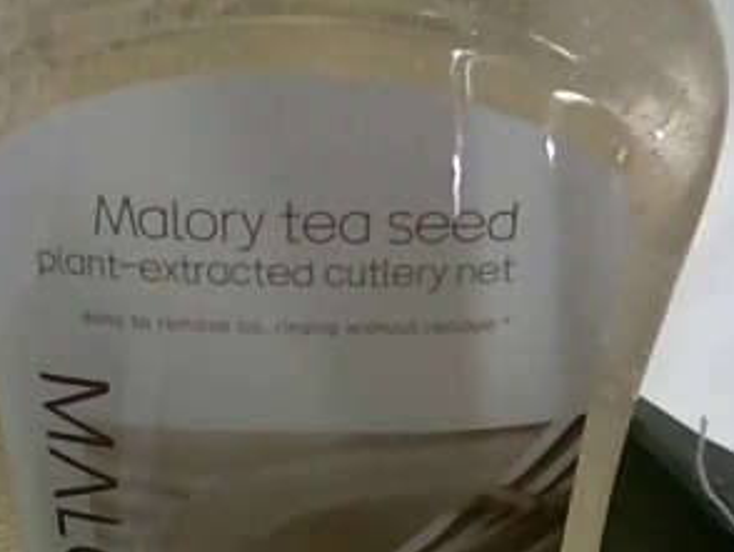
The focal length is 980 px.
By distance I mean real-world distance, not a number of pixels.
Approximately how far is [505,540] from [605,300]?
1.14 inches

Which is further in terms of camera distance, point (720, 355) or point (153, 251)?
point (720, 355)

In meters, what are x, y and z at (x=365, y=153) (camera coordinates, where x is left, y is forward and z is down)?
(0.000, 0.086, -0.011)

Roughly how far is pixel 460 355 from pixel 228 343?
0.02m

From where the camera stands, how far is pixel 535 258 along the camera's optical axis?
94 mm

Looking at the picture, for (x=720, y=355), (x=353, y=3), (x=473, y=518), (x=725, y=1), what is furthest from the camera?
(x=720, y=355)

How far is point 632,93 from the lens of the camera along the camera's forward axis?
0.311 ft

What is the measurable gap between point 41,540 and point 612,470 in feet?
0.21

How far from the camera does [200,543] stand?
0.342ft

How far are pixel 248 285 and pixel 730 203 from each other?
0.10 metres

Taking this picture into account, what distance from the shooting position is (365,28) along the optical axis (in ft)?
0.27

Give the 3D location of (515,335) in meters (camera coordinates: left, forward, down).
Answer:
(-0.015, 0.097, 0.006)

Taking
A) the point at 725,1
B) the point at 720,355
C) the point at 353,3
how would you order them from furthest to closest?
the point at 720,355, the point at 725,1, the point at 353,3

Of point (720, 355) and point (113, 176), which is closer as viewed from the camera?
point (113, 176)

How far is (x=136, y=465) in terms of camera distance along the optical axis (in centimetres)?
9.9

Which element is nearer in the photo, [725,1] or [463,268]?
[463,268]

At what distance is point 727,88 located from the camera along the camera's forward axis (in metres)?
0.15

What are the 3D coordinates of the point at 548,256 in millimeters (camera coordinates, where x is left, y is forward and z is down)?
(-17, 94, -2)

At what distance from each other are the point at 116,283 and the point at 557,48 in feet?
0.15

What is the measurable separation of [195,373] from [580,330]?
39mm

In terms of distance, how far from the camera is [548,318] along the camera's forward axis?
97 millimetres

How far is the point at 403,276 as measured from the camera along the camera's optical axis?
92 millimetres

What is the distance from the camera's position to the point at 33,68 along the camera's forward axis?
0.270 feet
